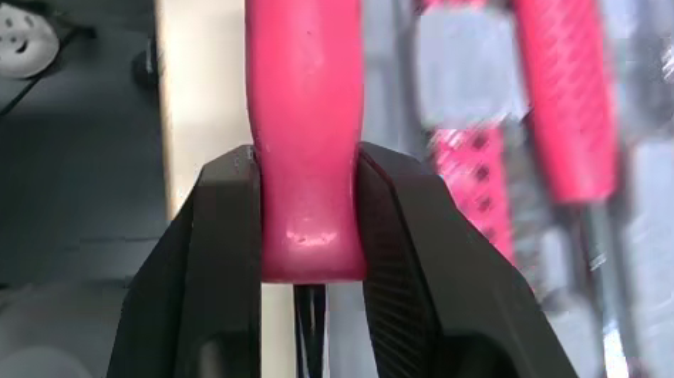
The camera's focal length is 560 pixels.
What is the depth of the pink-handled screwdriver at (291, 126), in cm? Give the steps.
True size ≈ 1.8 cm
Opposite edges: (251, 127), (361, 126)
Apparent size = √((361 − 251)² + (127 − 126)²) = 110 px
Distance = focal length × true size ÷ apparent size = 560 × 1.8 ÷ 110 = 9.2 cm
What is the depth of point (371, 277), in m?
0.084
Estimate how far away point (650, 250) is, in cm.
13.6
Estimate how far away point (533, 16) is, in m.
0.142
